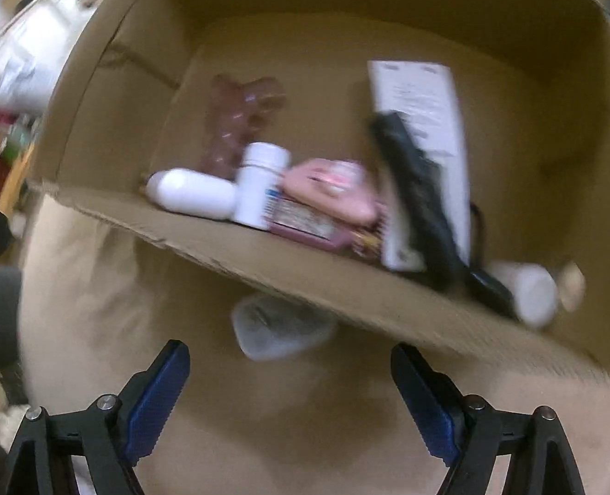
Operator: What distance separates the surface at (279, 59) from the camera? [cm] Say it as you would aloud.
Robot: seventeen centimetres
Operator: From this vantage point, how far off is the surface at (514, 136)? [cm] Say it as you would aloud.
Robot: fourteen centimetres
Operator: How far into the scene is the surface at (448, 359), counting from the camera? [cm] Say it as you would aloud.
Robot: thirteen centimetres
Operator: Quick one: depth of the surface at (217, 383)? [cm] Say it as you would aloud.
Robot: fourteen centimetres
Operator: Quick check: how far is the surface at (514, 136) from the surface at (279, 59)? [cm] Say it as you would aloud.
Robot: seventeen centimetres
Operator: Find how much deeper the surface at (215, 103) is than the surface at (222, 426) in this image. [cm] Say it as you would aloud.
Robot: four centimetres
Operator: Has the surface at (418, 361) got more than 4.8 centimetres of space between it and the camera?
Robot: yep
